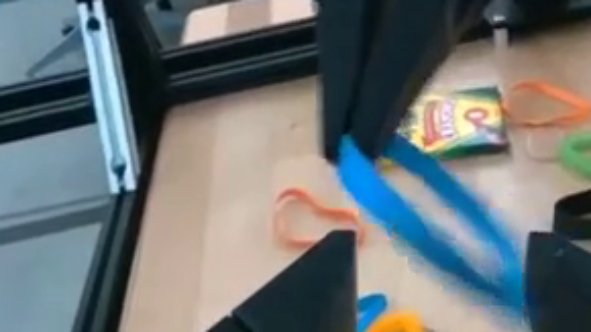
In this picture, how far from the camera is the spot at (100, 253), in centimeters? 47.1 cm
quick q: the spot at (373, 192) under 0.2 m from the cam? yes
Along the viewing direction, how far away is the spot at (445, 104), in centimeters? 48.5 cm
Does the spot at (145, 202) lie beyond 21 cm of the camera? yes
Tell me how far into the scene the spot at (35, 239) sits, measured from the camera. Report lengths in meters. 1.890 m
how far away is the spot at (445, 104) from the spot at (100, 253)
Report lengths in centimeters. 26.4 cm
